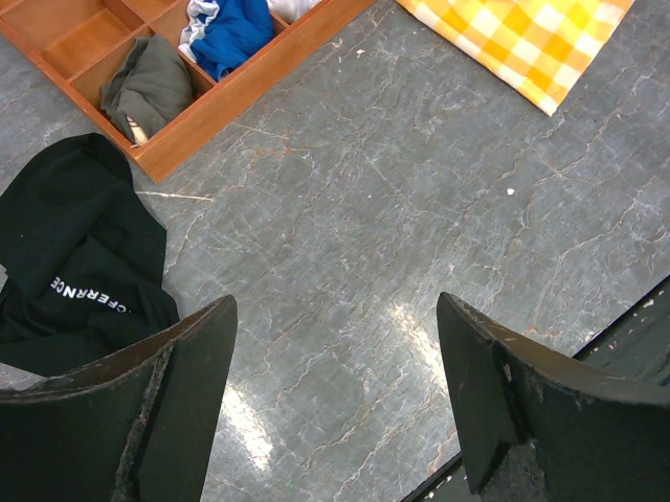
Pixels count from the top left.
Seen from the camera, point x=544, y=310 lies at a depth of 36.4cm.
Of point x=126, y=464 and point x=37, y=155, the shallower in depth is point x=126, y=464.
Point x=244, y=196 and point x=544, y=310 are 28.6cm apart.
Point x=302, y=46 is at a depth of 38.1cm.
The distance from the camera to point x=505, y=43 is 42.5cm.
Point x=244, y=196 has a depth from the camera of 36.2cm.
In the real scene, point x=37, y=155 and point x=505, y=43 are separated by 45.6cm, point to point.
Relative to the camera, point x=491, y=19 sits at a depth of 42.8cm.
